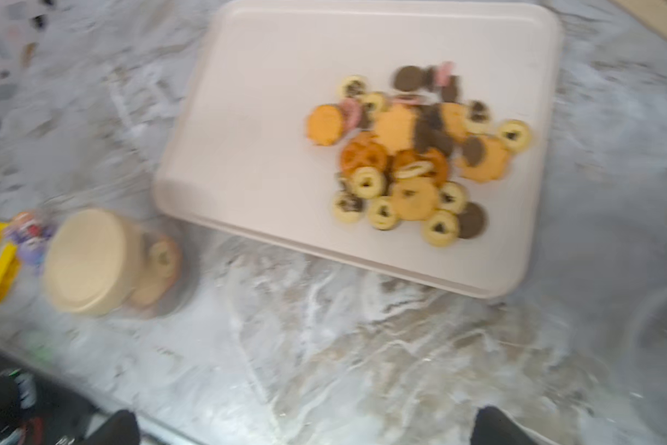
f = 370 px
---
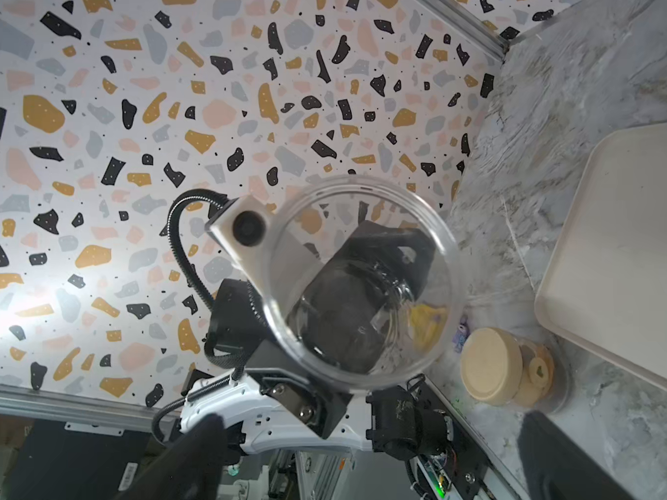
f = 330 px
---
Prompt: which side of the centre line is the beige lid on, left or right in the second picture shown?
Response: right

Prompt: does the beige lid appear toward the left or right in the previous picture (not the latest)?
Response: left

